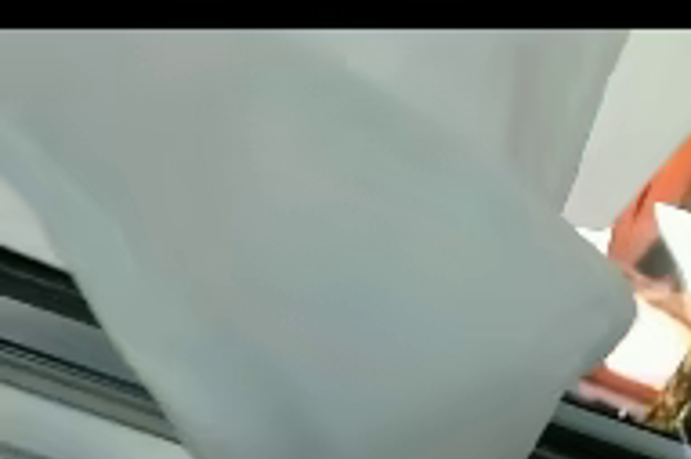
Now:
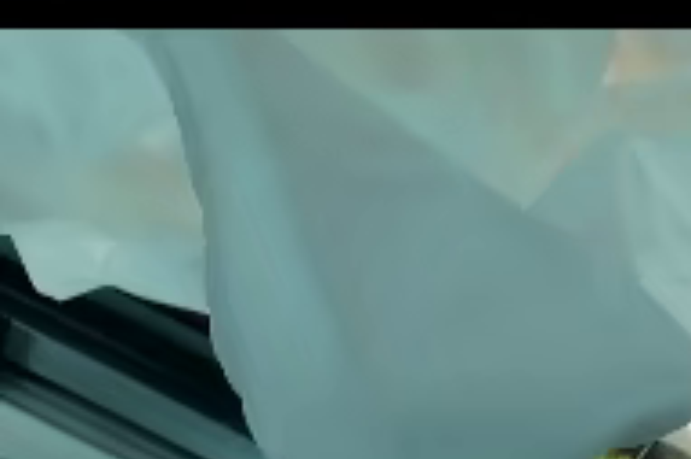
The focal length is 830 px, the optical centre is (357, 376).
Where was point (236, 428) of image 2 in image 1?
hidden
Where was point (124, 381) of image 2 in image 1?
[59, 320]
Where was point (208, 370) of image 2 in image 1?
hidden
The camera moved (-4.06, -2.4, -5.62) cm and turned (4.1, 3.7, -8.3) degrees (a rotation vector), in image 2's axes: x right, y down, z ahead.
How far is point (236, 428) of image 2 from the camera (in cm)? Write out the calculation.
Same point in image 1: hidden, so can't triangulate
Estimated depth ≈ 44.9 cm
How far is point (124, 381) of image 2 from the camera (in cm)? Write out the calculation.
Same point in image 1: (59, 320)
Lens distortion: small
Without the rotation = (59, 320) rotated by (-4.1, -3.7, 8.3) degrees = (6, 331)
Shift in x = 6 - 124 = -118 px
Pixels from centre = 6 - 357 = -351 px
Depth = (focal length * move right - pixels from centre * move ahead) / shift = (830 * (-4.06) - (-351) * (-5.62)) / (-118) = (-3369.8 - 1972.62) / (-118) = -5342.42 / (-118) = 45.3 cm
